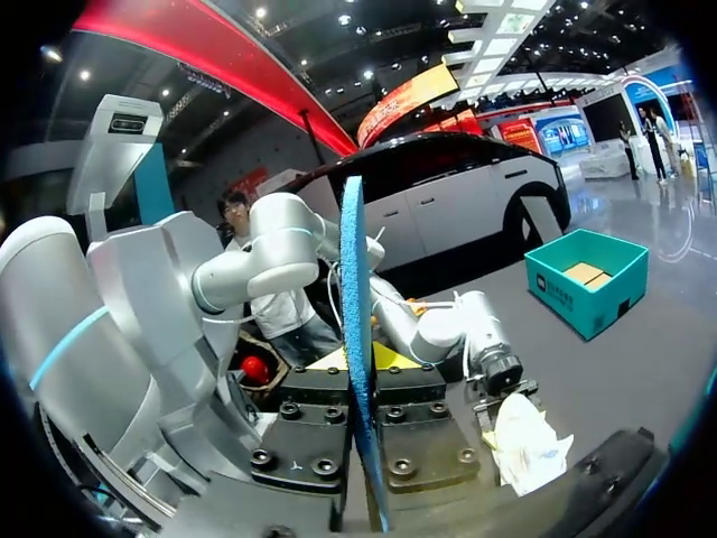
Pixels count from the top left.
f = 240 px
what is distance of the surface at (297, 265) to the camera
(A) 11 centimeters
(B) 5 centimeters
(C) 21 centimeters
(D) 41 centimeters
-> D
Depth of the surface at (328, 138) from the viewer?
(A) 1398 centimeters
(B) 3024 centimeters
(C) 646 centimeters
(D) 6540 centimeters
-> C
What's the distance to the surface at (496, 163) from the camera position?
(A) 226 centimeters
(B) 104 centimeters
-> A
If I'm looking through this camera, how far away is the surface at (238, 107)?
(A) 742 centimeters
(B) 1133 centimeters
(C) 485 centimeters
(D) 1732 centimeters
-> C
